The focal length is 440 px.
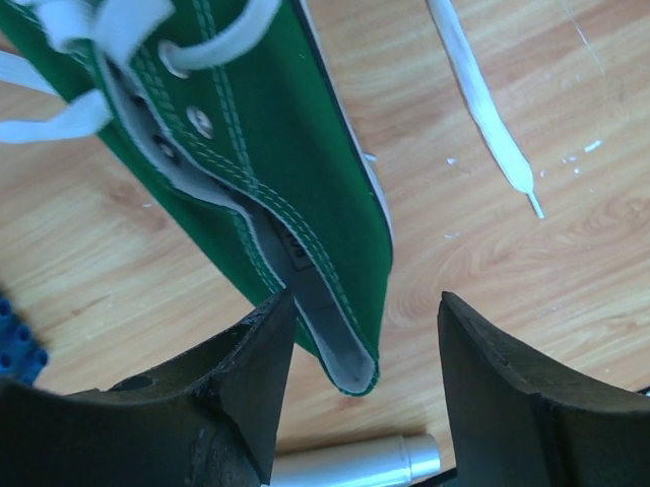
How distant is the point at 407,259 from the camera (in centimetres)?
22.1

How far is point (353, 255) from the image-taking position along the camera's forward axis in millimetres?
156

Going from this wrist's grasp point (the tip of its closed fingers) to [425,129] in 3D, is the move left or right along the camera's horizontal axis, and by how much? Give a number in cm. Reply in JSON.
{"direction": "right", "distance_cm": 2.9}

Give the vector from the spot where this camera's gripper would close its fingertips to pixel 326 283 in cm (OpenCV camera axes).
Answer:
(-1.3, -0.5, 0.1)

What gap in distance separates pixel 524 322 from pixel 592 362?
0.07 meters

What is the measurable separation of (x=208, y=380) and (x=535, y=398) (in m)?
0.05

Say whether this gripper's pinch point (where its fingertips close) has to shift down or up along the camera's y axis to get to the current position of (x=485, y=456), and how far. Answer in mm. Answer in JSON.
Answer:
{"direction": "down", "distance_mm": 24}

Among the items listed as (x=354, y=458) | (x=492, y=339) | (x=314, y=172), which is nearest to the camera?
(x=492, y=339)

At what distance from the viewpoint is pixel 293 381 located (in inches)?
10.18

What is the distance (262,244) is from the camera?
0.15m

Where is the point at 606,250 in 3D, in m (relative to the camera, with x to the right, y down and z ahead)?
(0.157, 0.004, 0.228)

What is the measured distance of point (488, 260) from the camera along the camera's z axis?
0.23m

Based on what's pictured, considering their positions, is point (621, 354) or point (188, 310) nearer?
point (188, 310)

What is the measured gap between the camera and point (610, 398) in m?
0.06

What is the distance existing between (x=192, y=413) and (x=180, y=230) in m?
0.15

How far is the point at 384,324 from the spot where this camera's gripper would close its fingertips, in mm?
99

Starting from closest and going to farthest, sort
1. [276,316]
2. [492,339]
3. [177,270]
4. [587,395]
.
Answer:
[587,395] < [492,339] < [276,316] < [177,270]

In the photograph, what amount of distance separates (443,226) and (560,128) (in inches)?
2.74

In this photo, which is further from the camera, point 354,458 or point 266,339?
point 354,458

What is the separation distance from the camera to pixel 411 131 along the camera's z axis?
18.7 cm

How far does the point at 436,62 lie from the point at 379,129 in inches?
1.37

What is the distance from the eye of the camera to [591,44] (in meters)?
0.17

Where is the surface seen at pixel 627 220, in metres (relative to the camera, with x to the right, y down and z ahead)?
(0.162, -0.012, 0.219)

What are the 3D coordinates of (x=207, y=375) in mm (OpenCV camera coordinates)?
(-21, 24, 80)

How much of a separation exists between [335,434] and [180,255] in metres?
0.16

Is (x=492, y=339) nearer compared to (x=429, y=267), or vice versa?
(x=492, y=339)

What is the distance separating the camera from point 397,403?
0.28 m
